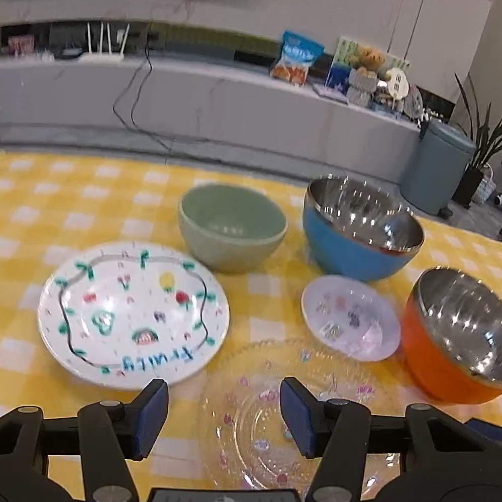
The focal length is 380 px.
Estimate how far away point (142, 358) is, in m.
0.256
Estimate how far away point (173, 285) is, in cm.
31.1
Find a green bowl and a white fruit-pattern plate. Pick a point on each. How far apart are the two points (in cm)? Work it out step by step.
Green bowl: pixel (232, 226), depth ~ 35.9 cm
White fruit-pattern plate: pixel (134, 314), depth ~ 28.1 cm
Offset in the image plane ~ 11.2 cm
Depth offset = 35.9 - 28.1 = 7.8 cm
Straight-line distance = sqrt(offset in the image plane**2 + depth offset**2) = sqrt(11.2**2 + 7.8**2) = 13.6 cm
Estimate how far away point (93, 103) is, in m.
1.393
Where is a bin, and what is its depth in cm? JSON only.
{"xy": [440, 171], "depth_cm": 135.7}
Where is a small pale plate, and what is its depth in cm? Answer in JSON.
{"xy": [350, 316], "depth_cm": 32.7}
